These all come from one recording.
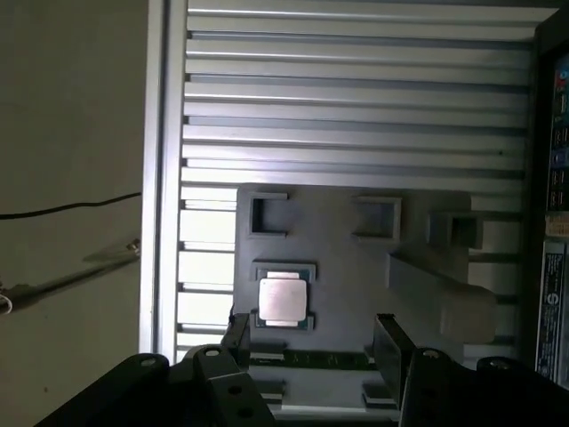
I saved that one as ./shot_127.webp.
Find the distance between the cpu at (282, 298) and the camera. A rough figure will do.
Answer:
12 inches
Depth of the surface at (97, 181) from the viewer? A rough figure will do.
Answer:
45 inches
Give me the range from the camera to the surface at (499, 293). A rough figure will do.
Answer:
13 inches
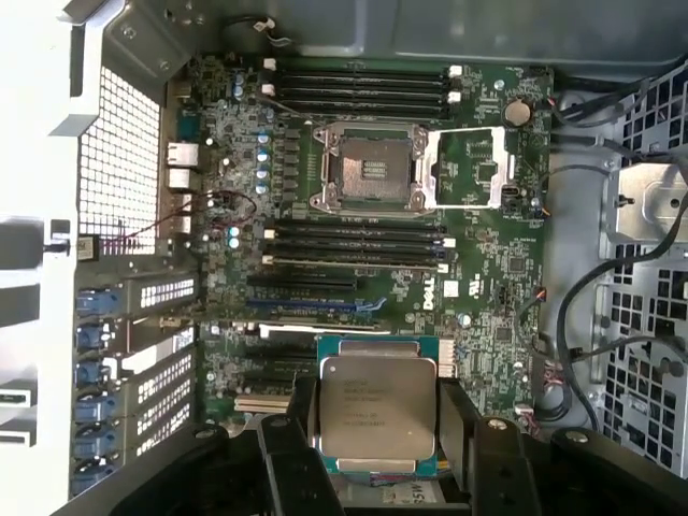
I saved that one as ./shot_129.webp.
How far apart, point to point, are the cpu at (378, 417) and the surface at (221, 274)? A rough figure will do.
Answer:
9 inches
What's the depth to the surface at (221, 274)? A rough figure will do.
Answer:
14 inches
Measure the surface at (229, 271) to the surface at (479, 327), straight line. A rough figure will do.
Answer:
9 inches
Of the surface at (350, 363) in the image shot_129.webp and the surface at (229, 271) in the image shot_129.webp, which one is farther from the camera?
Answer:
The surface at (229, 271) in the image shot_129.webp
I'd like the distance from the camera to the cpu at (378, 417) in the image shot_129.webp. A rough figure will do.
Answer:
6 inches
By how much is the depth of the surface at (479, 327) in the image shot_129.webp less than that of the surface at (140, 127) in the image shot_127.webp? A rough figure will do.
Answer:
31 inches
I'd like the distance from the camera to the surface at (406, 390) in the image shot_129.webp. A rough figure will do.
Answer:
6 inches
